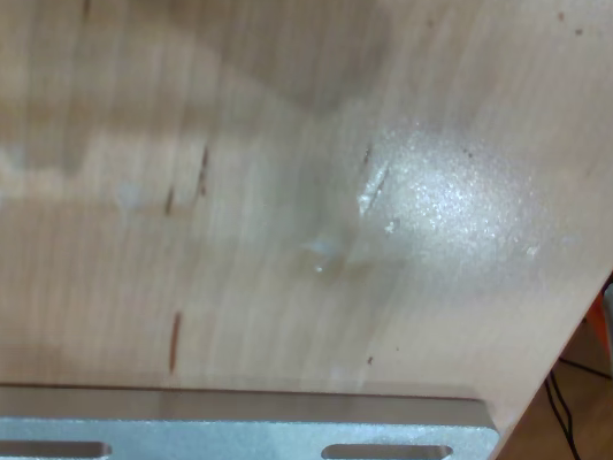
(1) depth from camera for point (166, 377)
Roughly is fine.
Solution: 141mm.
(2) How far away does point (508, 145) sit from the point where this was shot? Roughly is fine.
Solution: 123mm.
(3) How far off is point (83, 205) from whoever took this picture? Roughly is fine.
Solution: 115mm.
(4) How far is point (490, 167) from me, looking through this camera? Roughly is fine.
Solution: 125mm.
